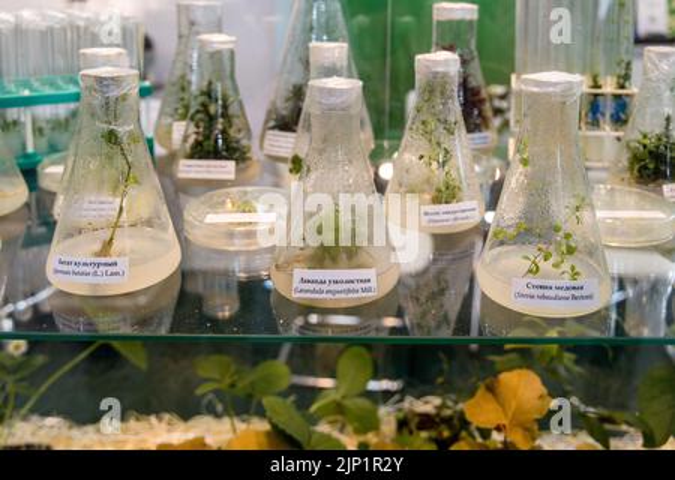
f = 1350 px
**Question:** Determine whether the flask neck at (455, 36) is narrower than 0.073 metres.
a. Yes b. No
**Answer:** a. Yes

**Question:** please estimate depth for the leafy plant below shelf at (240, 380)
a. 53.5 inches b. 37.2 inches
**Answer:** b. 37.2 inches

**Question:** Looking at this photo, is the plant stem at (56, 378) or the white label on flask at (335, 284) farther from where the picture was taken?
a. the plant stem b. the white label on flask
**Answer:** a. the plant stem

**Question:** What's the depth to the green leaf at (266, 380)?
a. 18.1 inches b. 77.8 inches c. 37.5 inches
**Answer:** c. 37.5 inches

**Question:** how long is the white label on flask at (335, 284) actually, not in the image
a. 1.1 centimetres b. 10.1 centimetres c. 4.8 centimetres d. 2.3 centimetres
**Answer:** c. 4.8 centimetres

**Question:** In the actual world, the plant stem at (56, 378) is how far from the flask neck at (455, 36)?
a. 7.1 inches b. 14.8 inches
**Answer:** b. 14.8 inches

